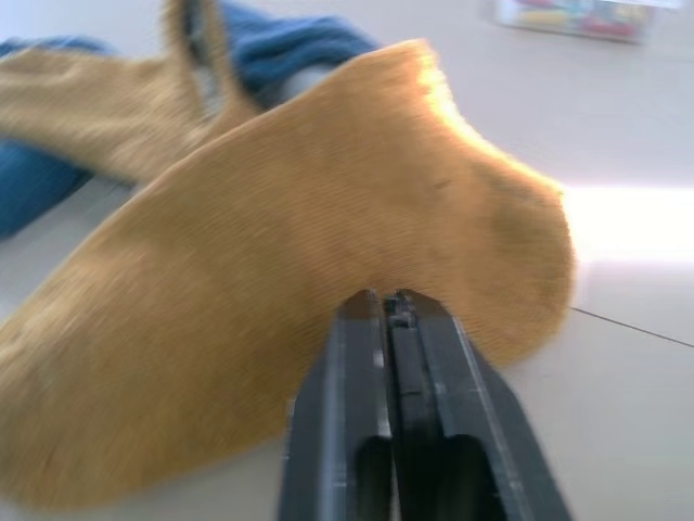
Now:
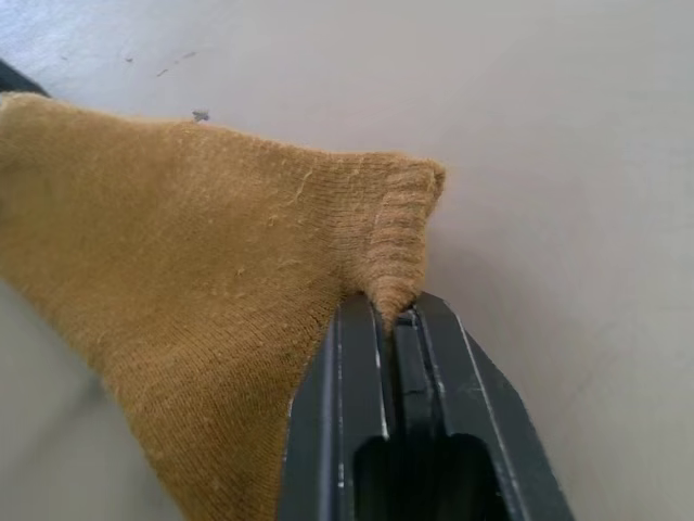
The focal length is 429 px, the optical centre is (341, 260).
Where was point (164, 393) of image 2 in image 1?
moved
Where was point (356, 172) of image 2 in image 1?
moved
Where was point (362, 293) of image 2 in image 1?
moved
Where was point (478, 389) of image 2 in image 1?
on the gripper
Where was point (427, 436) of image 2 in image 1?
on the gripper
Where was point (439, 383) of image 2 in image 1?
on the gripper
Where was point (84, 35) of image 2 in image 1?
out of view
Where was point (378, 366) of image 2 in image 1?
on the gripper
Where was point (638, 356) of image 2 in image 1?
out of view
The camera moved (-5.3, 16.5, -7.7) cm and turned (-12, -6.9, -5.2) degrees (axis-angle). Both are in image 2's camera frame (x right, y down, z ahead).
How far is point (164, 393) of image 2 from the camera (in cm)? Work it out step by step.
In image 1: it moved, so can't triangulate
Depth ~ 8.8 cm
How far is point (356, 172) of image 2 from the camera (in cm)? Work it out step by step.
In image 1: it moved, so can't triangulate
Depth ~ 10.2 cm
